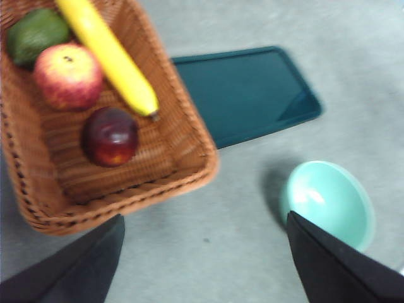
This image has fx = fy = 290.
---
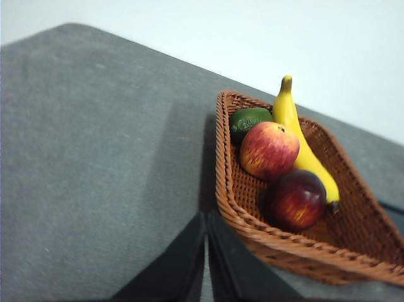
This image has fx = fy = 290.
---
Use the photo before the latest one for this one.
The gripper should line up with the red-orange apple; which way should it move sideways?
left

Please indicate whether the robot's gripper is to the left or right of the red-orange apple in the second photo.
left

